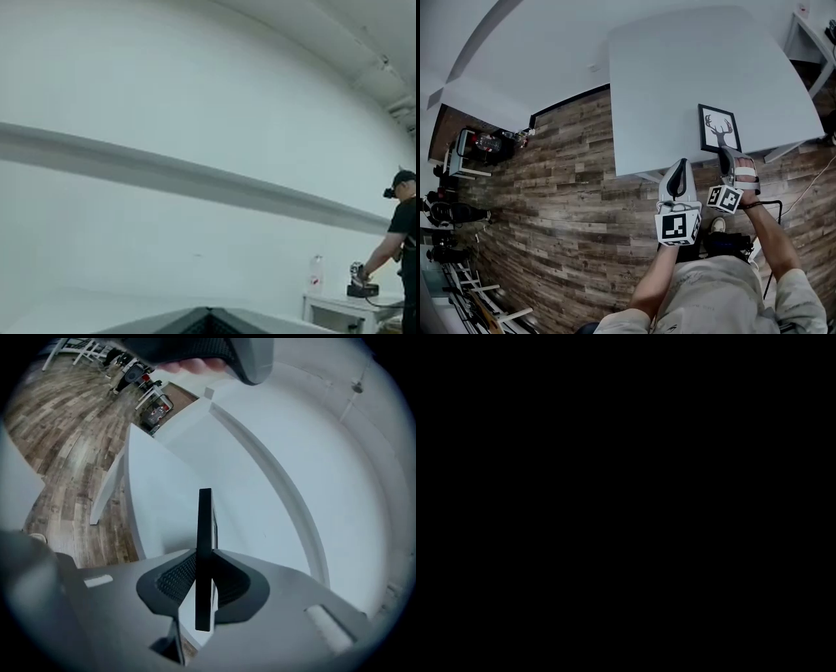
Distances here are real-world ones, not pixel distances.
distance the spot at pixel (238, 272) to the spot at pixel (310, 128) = 1.2m
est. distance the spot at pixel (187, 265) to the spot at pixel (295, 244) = 0.8m
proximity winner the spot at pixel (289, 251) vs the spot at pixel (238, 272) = The spot at pixel (238, 272)
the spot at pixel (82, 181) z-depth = 1.0m
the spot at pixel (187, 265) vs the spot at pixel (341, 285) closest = The spot at pixel (187, 265)
